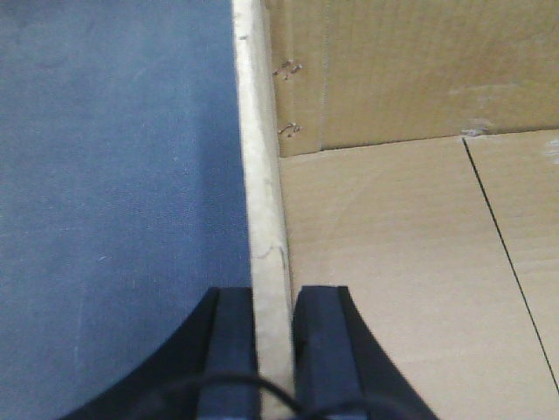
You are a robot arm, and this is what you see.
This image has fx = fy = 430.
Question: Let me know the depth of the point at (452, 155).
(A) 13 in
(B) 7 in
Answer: A

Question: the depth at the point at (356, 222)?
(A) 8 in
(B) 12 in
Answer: B

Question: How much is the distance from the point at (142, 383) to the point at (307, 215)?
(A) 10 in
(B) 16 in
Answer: A

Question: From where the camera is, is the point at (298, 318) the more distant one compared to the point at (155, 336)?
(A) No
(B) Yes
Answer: A

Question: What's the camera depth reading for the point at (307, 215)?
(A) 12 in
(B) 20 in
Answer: A

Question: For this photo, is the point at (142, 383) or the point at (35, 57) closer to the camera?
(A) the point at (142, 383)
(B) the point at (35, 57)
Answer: A

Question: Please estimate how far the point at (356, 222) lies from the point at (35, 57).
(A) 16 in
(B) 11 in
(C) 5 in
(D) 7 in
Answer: A

